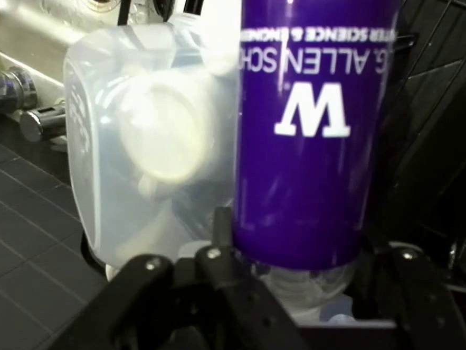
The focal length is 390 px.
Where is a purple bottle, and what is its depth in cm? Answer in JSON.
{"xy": [316, 43], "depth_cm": 10.5}
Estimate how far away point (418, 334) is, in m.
0.08
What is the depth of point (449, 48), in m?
0.28
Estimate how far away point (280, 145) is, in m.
0.12
